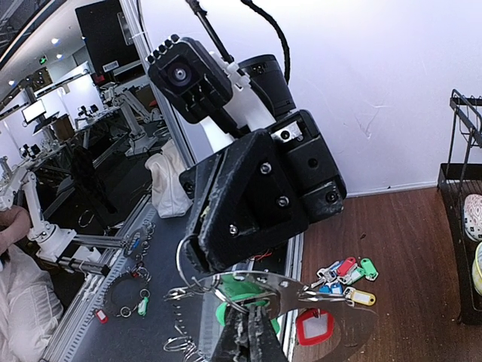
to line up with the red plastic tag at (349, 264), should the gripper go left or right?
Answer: Right.
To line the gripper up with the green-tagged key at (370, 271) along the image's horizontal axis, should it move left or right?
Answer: Right.
